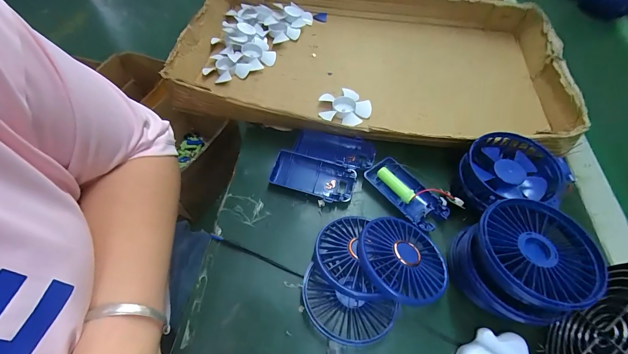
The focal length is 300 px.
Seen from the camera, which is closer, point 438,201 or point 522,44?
point 438,201

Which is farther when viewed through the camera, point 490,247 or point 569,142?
point 569,142

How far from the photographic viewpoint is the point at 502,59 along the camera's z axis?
0.523m

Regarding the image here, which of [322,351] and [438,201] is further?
[438,201]

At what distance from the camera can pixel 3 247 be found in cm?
16.4

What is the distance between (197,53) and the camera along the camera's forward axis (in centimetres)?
45.5

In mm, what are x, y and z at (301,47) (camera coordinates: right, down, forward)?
(-20, -211, 491)

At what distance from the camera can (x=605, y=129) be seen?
2.156 feet

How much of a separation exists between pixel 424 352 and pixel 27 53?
0.368 metres

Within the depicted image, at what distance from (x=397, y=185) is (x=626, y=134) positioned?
684mm

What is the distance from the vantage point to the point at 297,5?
1.718ft

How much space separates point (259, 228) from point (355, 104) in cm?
20.8

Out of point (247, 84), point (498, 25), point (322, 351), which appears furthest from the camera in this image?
point (498, 25)

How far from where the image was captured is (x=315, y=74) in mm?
457

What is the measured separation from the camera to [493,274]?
25.1cm

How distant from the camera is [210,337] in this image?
0.842 feet

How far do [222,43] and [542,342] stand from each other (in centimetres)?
55.6

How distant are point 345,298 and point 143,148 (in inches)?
9.34

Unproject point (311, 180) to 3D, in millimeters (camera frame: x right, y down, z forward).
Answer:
(-3, 5, 350)

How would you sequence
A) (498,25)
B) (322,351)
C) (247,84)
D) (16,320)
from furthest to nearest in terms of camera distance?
(498,25) > (247,84) > (322,351) > (16,320)

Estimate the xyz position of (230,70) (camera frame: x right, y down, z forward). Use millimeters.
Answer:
(-124, -157, 444)

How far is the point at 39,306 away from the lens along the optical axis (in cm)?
17.8

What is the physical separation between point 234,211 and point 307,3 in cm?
41.1
